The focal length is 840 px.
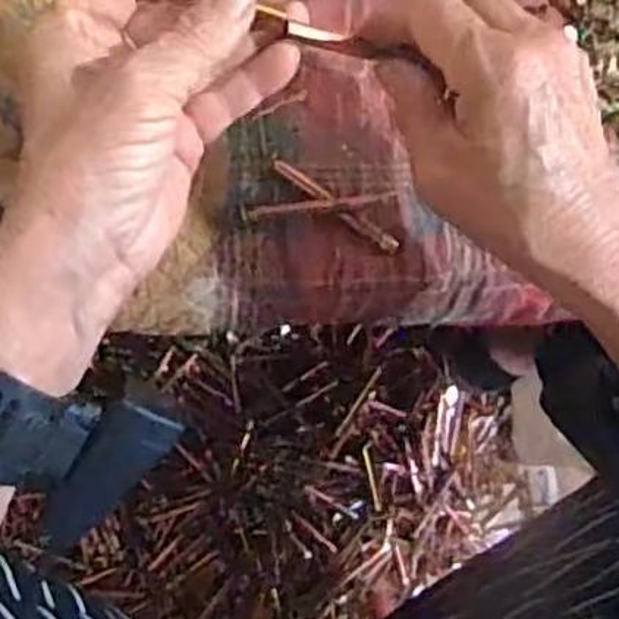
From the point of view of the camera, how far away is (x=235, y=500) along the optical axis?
0.72 m

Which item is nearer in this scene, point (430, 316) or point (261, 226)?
point (261, 226)

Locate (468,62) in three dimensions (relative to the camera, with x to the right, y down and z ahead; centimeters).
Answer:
(5.5, -8.5, 29.5)

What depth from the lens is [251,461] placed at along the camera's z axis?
0.71 m

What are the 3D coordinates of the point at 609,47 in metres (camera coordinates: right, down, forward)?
(0.151, -0.131, 0.425)

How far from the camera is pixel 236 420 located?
703 millimetres

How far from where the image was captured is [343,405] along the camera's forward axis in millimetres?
733

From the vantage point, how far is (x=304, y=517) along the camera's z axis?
0.72m

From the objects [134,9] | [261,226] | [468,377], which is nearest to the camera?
[134,9]

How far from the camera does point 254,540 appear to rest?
73.4 cm

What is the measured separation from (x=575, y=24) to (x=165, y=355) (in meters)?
0.43

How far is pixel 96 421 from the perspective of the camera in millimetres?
332

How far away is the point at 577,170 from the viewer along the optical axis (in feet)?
0.99

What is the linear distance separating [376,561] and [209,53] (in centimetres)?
59.4

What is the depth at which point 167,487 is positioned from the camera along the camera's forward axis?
73.2 cm

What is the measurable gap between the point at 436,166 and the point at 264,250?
0.12 meters

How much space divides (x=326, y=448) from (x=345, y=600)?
0.17m

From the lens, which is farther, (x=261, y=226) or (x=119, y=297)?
(x=261, y=226)

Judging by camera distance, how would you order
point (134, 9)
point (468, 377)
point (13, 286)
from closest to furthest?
point (13, 286) < point (134, 9) < point (468, 377)

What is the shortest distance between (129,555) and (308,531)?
17.7 centimetres

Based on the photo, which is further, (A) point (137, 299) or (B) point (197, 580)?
(B) point (197, 580)

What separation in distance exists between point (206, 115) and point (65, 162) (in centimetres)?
7.3

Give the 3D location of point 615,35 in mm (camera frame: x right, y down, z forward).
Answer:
(153, -137, 424)
